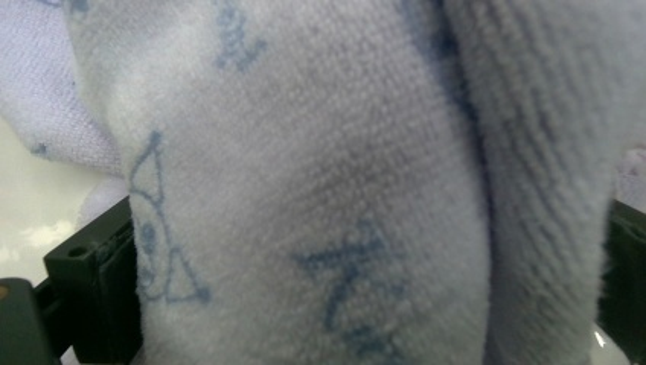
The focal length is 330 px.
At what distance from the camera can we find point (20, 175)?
0.354 feet

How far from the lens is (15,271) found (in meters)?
0.103

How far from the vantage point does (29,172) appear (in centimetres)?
10.5
